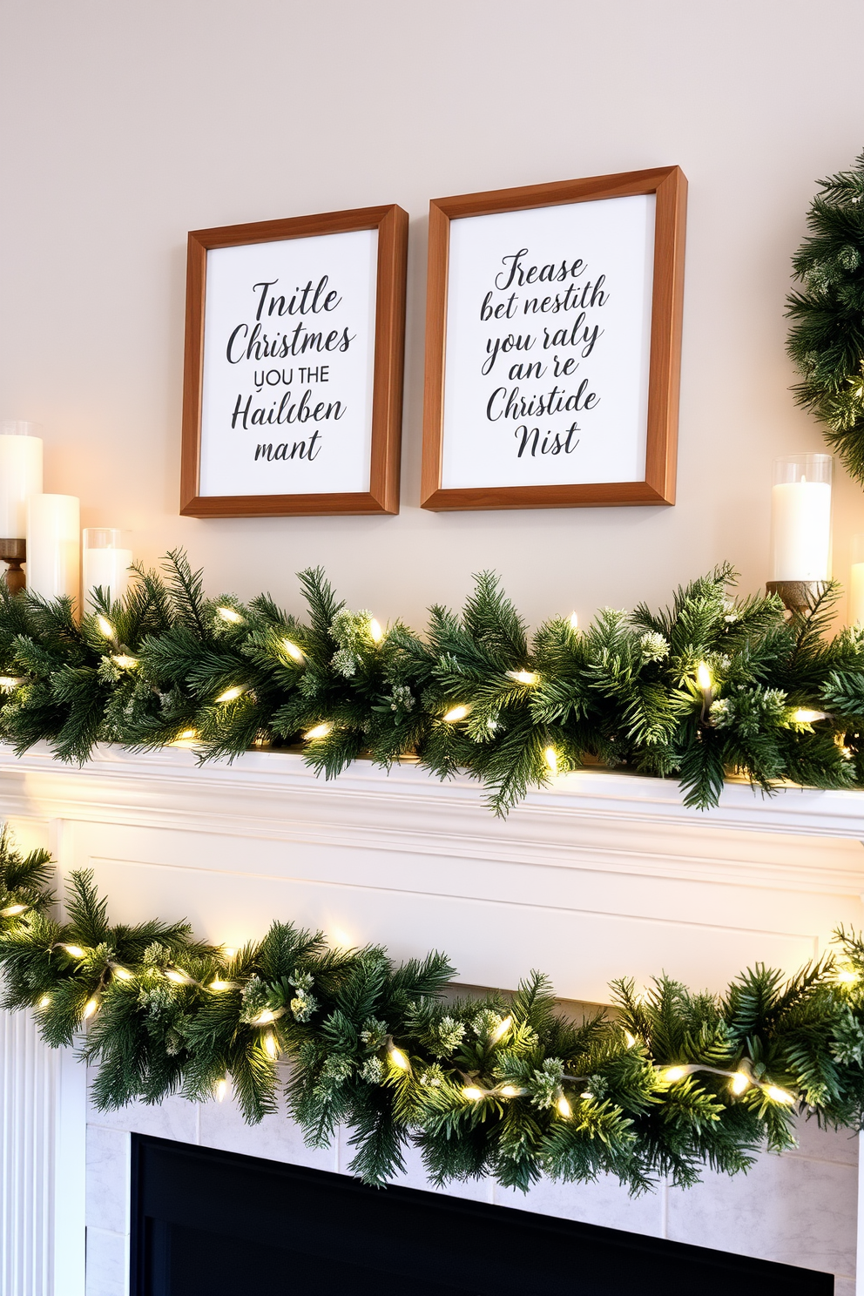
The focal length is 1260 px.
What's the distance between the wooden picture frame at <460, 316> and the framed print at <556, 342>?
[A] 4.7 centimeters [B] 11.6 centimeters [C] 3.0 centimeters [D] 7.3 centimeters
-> B
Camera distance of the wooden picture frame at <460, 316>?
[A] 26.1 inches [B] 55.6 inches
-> B
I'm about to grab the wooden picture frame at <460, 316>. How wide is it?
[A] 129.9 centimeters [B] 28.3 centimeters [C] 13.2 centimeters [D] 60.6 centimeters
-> B
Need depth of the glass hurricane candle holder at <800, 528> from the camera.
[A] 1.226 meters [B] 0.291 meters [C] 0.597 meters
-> A
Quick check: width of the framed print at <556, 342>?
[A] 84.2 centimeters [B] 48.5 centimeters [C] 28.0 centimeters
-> C
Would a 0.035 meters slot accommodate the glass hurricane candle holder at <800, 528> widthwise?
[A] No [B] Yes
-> A
